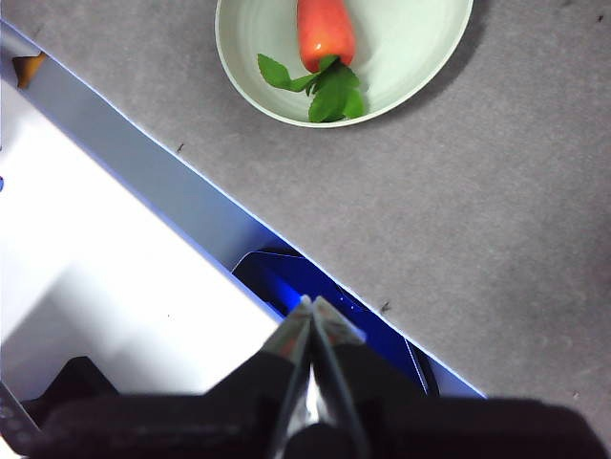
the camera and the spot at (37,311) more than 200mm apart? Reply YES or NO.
YES
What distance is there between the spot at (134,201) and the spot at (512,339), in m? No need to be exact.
About 0.32m, straight-line.
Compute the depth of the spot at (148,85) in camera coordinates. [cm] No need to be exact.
Somewhere near 39cm.
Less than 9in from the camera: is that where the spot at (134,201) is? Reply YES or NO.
NO
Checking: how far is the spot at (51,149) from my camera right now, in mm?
419mm from the camera.
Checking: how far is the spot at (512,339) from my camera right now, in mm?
The spot at (512,339) sits about 284mm away.
